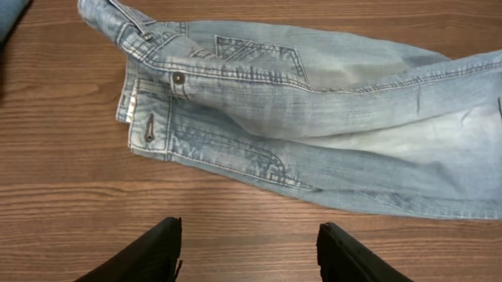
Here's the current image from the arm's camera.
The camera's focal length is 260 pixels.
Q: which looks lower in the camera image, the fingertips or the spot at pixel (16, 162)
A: the fingertips
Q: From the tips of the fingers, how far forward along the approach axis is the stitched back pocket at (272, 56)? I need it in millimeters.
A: 285 millimeters
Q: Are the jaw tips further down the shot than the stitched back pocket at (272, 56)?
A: yes
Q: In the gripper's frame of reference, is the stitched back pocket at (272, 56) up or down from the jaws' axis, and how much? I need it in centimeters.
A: up by 2.5 centimeters
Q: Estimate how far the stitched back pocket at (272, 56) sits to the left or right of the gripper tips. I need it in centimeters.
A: right by 2.7 centimeters
